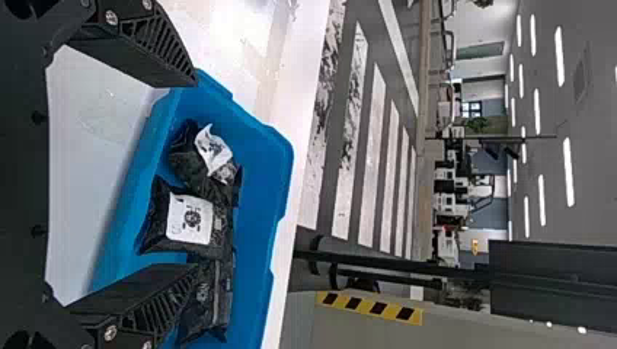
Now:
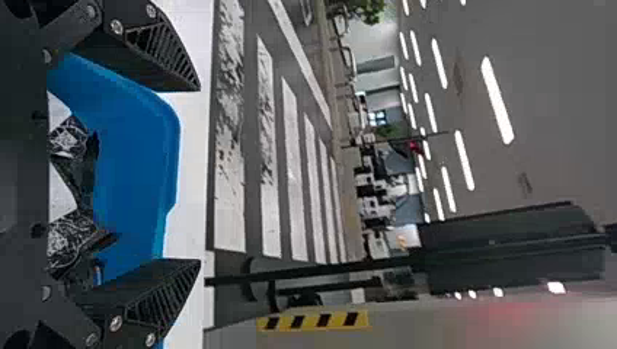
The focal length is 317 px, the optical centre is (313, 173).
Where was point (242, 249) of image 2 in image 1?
[313, 227]
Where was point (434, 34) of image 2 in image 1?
[560, 22]
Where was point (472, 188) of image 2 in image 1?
[571, 204]
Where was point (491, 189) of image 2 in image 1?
[593, 209]
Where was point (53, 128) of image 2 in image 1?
[222, 164]
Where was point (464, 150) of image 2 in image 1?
[570, 162]
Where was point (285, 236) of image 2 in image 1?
[355, 221]
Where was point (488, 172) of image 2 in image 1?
[596, 191]
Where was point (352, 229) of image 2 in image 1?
[423, 222]
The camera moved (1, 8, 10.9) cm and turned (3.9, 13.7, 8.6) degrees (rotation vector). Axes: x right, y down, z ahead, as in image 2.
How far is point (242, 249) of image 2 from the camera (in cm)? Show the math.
Same point in image 1: (313, 227)
Lens distortion: small
Corrected for the turn = (313, 227) rotated by (-3.9, -13.7, -8.6) degrees = (246, 256)
Shift in y = 256 - 249 = 7 px, too small to triangulate
Depth by eye: about 223.8 cm
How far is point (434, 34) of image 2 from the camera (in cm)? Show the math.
Same point in image 1: (560, 22)
Lens distortion: small
Corrected for the turn = (560, 22) rotated by (-3.9, -13.7, -8.6) degrees = (432, 40)
Shift in y = 40 - 34 = 6 px, too small to triangulate
Depth by eye: about 717.1 cm
